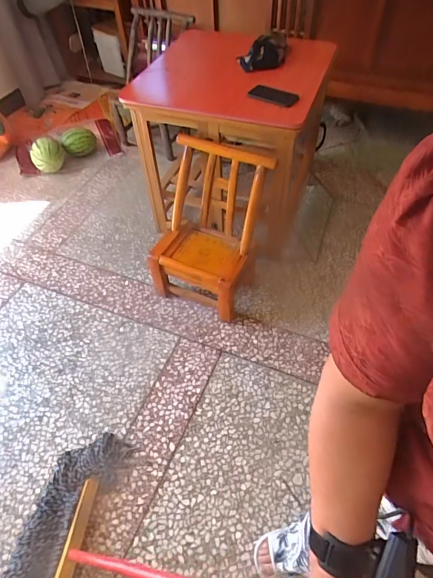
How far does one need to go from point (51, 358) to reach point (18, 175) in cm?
121.9

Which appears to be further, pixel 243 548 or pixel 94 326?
pixel 94 326

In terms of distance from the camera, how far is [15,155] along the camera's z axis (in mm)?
2033

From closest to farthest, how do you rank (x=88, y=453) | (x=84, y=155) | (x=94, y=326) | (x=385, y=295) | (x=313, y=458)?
(x=385, y=295) < (x=313, y=458) < (x=88, y=453) < (x=94, y=326) < (x=84, y=155)

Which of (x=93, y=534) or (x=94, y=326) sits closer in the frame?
(x=93, y=534)

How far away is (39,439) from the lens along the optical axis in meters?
1.200

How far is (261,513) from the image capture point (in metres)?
1.056

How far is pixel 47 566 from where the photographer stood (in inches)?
38.37

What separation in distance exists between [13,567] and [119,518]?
273mm

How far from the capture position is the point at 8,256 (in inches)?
67.12

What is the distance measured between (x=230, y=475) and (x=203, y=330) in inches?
19.90

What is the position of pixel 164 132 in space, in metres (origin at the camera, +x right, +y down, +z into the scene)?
(-0.251, -0.760, 1.831)

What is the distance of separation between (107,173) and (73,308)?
889 millimetres

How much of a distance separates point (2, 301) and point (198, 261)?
2.816ft

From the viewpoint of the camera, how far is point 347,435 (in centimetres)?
36.5

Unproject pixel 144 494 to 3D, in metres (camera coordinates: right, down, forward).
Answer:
(-0.209, 0.599, 1.099)

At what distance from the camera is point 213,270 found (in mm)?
1293

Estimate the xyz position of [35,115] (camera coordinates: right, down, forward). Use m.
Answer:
(-1.177, -1.127, 2.448)

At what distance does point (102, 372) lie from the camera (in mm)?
1339

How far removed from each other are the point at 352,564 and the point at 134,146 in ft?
7.016

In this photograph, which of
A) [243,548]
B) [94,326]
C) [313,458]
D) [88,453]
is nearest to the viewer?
[313,458]

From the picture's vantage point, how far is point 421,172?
19.9 centimetres

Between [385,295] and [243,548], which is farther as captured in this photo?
[243,548]
